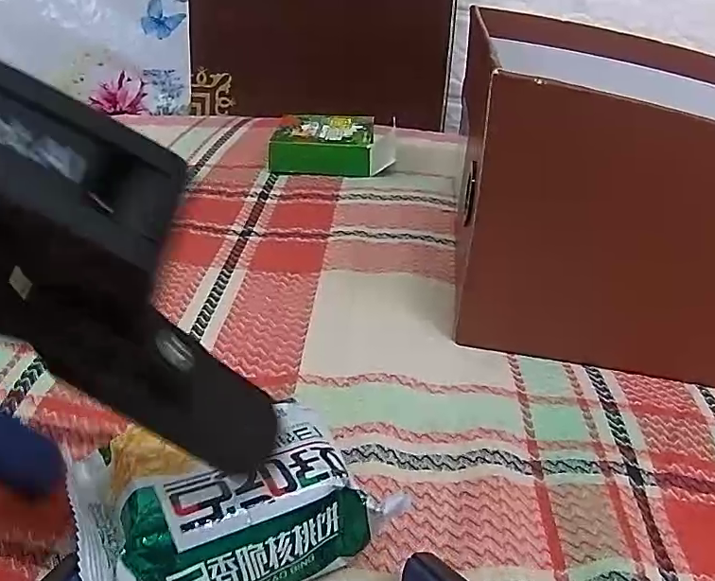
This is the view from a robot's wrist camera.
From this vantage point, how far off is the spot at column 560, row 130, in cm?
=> 22cm
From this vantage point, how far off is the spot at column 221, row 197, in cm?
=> 38cm
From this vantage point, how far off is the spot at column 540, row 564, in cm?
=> 16cm
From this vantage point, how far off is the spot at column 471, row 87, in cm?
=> 32cm
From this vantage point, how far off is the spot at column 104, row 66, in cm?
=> 54cm
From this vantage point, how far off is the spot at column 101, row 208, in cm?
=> 8cm
